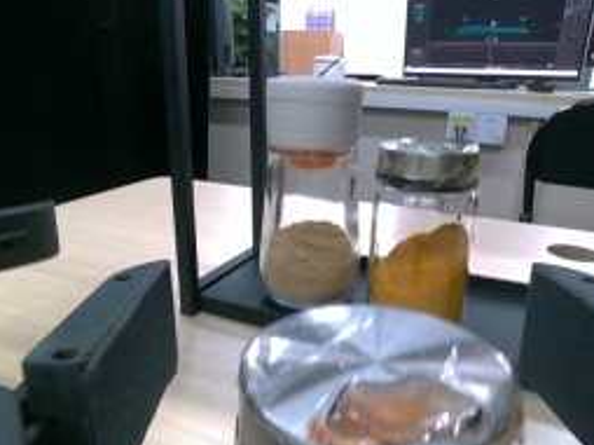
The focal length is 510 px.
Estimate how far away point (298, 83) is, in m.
0.272
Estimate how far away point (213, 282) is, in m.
0.383
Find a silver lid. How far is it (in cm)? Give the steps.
Pixel: (419, 165)
Edges: (380, 161), (480, 168)
Size in pixels = sqrt((480 - 380)^2 + (168 - 161)^2) = 100 px
Actual size: about 5.2 cm
Depth = focal length * actual size / size in pixels = 510 * 5.2 / 100 = 26.5 cm
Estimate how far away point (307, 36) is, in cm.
394.1
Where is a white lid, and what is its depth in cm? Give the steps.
Pixel: (312, 104)
Edges: (267, 113), (361, 113)
Size in pixels = 361 - 267 = 94 px
Actual size: about 5.2 cm
Depth = focal length * actual size / size in pixels = 510 * 5.2 / 94 = 28.2 cm
